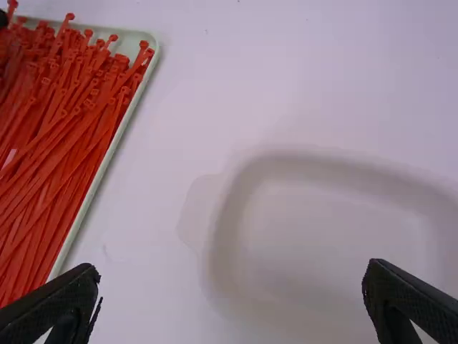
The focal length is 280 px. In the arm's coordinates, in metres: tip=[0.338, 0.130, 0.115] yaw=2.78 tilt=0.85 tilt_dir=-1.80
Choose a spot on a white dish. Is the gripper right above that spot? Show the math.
White dish: pixel (326, 229)
Where the gripper would land: (259, 284)
Error right in the image ≈ 0.059 m
Error up in the image ≈ 0.043 m
Image right, in the arm's axes = (cos(yaw), sin(yaw)) = (cos(2.78), sin(2.78)) = (-0.935, 0.354)
Image up, in the arm's axes = (-sin(yaw), cos(yaw)) = (-0.354, -0.935)
Move = error right * image right + error up * image up = 0.059 * (-0.935, 0.354) + 0.043 * (-0.354, -0.935) = (-0.070, -0.019) m
Target = tip + move = (0.338, 0.130) + (-0.070, -0.019) = (0.268, 0.111) m
Distance to move = sqrt((-0.070)^2 + (-0.019)^2) = 0.073 m
Lined up (within 0.02 m)? 0.073 >= 0.02, so no
